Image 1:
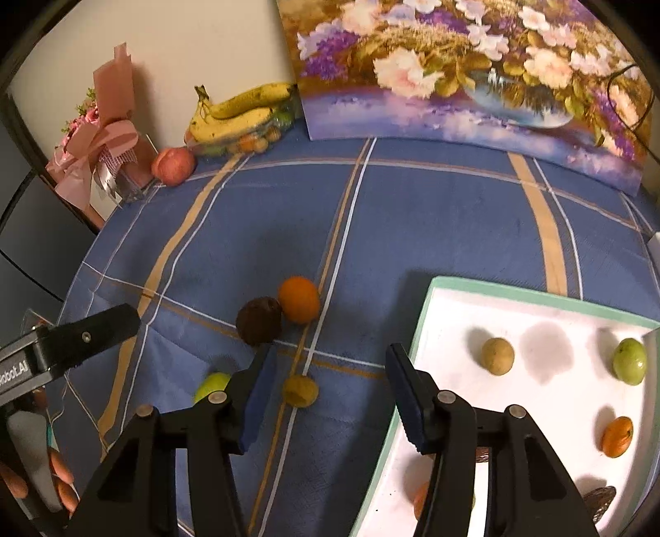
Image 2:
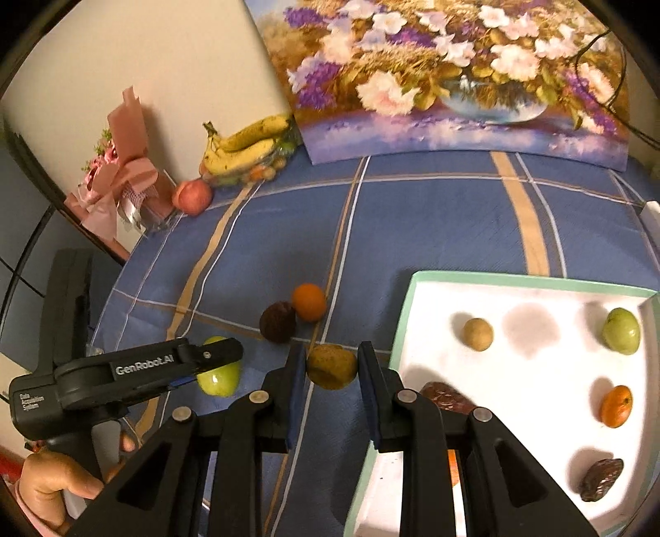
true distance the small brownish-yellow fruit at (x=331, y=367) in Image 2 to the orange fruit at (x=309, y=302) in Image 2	121 mm
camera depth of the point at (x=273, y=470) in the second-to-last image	146 mm
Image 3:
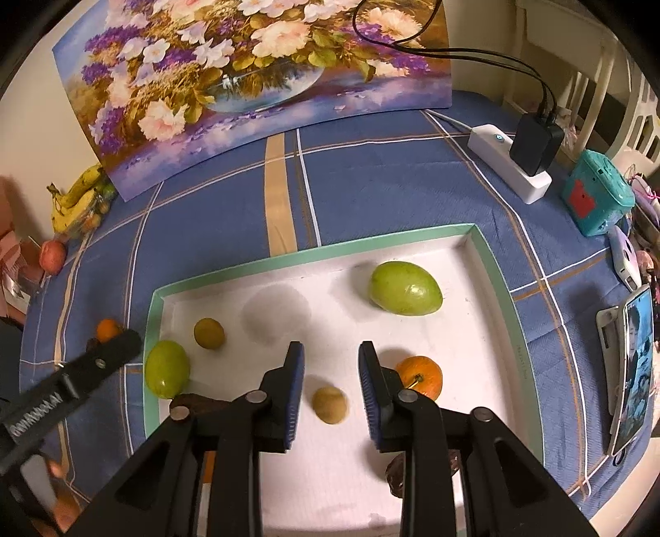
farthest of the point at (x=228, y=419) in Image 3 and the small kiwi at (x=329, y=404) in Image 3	the small kiwi at (x=329, y=404) in Image 3
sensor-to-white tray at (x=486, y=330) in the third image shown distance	166 mm
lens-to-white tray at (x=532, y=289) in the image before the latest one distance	163 mm
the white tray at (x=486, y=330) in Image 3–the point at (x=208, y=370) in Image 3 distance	227 mm
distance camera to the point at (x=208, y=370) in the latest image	186 mm
